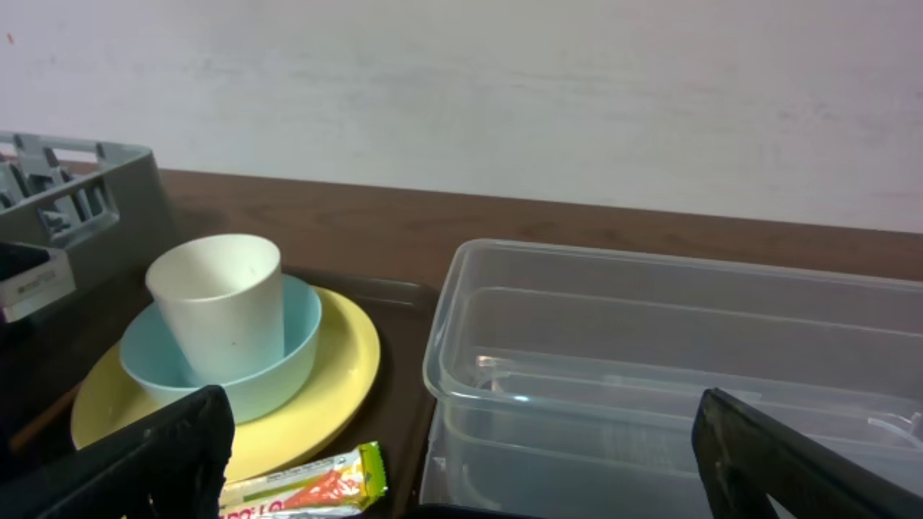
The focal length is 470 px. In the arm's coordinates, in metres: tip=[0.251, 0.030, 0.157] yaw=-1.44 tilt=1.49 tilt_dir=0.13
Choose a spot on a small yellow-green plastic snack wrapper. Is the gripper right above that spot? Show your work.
Small yellow-green plastic snack wrapper: at (332, 488)
Going straight down, the gripper lands: below the image
Gap right in the image: about -0.065 m
Gap up in the image: about 0.086 m
Image right, in the arm's axes = (cos(yaw), sin(yaw)) = (cos(-1.44), sin(-1.44)) = (0.130, -0.991)
Image up, in the arm's axes = (-sin(yaw), cos(yaw)) = (0.991, 0.130)
Move = gap right * image right + gap up * image up = -0.065 * (0.130, -0.991) + 0.086 * (0.991, 0.130) = (0.077, 0.076) m
New position = tip + move = (0.251, 0.030) + (0.077, 0.076) = (0.328, 0.106) m
Distance to move = sqrt(0.077^2 + 0.076^2) = 0.108 m
Lined up (within 0.02 m)? 0.108 >= 0.02, so no
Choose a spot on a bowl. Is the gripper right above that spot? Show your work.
Bowl: at (155, 365)
Going straight down, the gripper lands: below the image
Gap right in the image: about -0.186 m
Gap up in the image: about 0.151 m
Image right, in the arm's axes = (cos(yaw), sin(yaw)) = (cos(-1.44), sin(-1.44)) = (0.130, -0.991)
Image up, in the arm's axes = (-sin(yaw), cos(yaw)) = (0.991, 0.130)
Move = gap right * image right + gap up * image up = -0.186 * (0.130, -0.991) + 0.151 * (0.991, 0.130) = (0.125, 0.204) m
New position = tip + move = (0.251, 0.030) + (0.125, 0.204) = (0.376, 0.234) m
Distance to move = sqrt(0.125^2 + 0.204^2) = 0.239 m
Lined up (within 0.02 m)? 0.239 >= 0.02, so no
